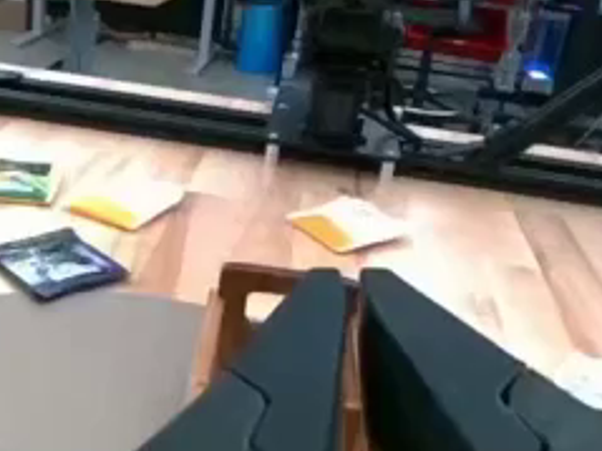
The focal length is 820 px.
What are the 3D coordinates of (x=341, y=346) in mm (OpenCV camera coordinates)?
(4, 12, 84)

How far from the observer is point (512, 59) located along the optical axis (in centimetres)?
376.3

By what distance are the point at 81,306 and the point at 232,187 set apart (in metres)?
0.229

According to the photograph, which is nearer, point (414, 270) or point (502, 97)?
point (414, 270)

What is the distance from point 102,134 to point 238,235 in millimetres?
225

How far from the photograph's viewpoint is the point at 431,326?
8.7 cm

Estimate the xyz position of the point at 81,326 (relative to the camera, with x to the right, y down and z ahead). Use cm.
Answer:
(-12.1, 5.5, 45.2)

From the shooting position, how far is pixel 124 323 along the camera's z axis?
46.1cm

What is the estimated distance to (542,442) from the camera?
63 millimetres

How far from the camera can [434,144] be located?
2.593 ft

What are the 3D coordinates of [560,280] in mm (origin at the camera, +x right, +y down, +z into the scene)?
(188, 39, 601)

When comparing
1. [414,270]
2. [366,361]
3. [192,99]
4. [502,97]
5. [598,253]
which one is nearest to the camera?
[366,361]

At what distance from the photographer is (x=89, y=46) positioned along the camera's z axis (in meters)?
2.328

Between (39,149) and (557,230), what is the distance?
0.445 metres

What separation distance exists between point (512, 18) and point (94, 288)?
3623 millimetres

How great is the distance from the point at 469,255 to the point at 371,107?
0.218 metres

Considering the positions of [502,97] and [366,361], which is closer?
[366,361]

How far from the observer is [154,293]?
0.497 metres

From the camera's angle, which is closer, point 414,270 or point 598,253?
point 414,270

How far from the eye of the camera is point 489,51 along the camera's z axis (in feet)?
12.601

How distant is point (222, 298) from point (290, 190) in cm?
29.6

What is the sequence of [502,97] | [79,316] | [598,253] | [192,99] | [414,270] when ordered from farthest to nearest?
[502,97] → [192,99] → [598,253] → [414,270] → [79,316]

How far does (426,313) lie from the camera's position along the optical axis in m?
0.090
